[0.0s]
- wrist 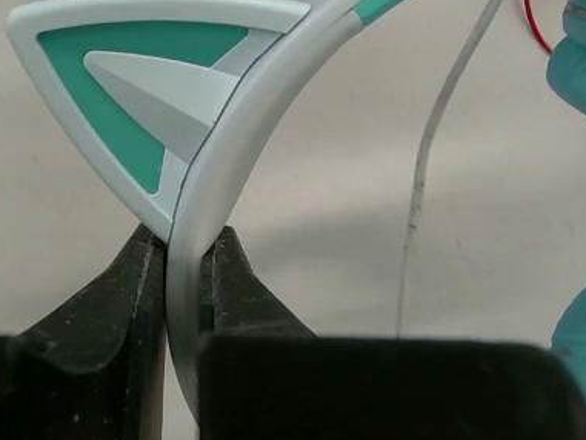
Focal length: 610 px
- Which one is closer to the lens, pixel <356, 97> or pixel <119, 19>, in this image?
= pixel <119, 19>
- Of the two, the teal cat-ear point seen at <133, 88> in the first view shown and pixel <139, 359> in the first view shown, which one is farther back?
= teal cat-ear point seen at <133, 88> in the first view shown
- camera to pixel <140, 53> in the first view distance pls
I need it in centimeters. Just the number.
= 10.4
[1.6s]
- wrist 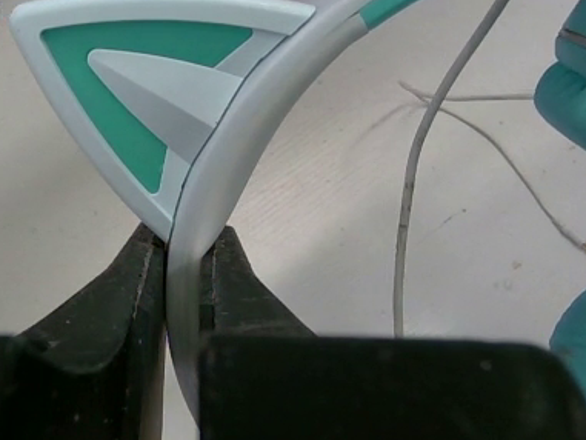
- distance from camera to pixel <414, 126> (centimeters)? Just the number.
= 43.6
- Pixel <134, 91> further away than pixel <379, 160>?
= no
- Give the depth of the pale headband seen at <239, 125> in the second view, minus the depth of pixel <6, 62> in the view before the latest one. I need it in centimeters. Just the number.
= -26.0
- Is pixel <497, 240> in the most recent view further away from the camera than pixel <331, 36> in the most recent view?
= yes
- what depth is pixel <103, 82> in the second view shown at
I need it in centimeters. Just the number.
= 10.5
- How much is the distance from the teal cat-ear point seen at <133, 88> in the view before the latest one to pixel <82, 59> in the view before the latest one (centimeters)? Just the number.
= 1.1
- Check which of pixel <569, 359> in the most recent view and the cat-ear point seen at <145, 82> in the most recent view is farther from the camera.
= pixel <569, 359> in the most recent view
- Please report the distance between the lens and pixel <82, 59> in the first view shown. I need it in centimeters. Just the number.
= 10.3
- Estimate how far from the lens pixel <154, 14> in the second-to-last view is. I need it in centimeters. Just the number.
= 10.0
